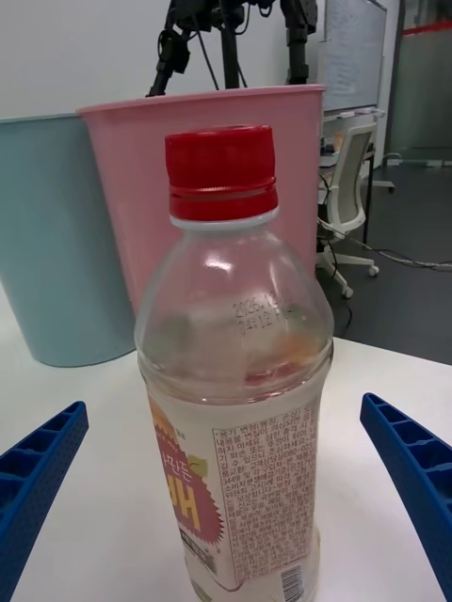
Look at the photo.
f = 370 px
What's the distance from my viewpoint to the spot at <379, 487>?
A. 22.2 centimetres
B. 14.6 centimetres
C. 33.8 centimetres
A.
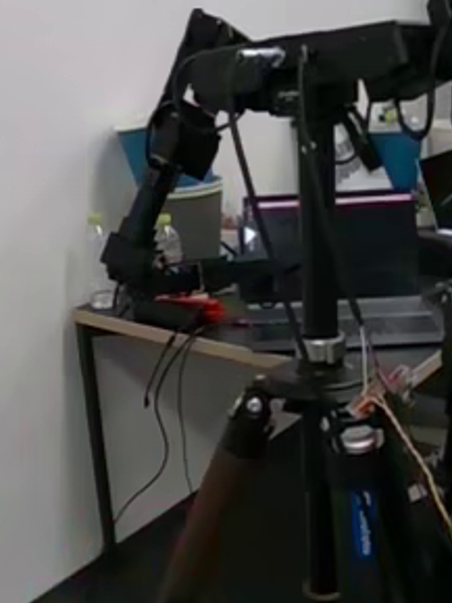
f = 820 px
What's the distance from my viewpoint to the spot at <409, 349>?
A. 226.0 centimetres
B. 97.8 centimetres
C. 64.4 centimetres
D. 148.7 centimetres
D.
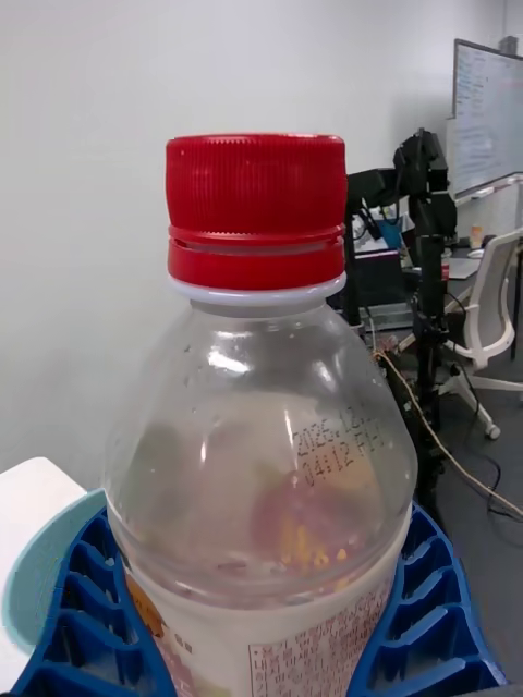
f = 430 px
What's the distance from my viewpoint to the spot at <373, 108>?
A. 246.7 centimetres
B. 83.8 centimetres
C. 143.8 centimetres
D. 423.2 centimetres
A.
